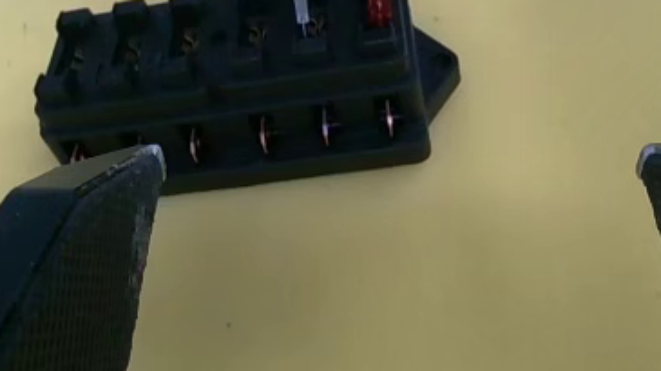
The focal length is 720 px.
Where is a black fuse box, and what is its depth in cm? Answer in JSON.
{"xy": [249, 100], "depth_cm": 16.0}
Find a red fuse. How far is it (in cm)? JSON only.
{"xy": [381, 13], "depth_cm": 15.6}
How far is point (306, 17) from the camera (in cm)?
16.3
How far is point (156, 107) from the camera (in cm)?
16.2
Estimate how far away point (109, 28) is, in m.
0.180
